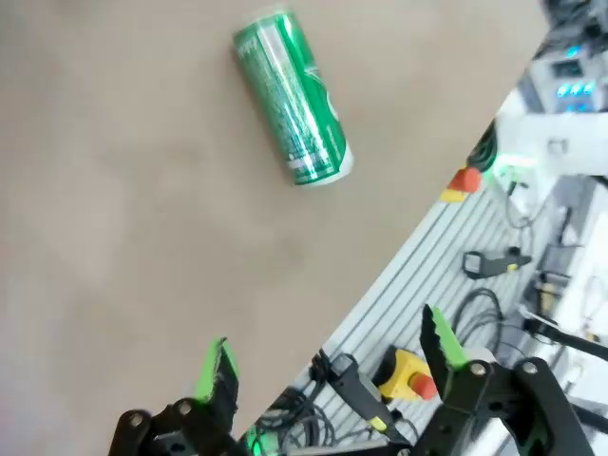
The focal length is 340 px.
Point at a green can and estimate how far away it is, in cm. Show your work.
Position in the image: (294, 97)
Opposite edges: (263, 112), (326, 87)
Span in pixels = √((326 − 263)² + (112 − 87)²) = 68 px
Actual span ≈ 5.1 cm
Depth = focal length × actual span / span in pixels = 340 × 5.1 / 68 = 25.5 cm
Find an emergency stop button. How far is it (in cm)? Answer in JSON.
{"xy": [409, 376], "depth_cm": 51.8}
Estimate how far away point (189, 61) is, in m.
0.238
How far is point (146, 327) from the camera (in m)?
0.257
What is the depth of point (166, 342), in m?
0.266
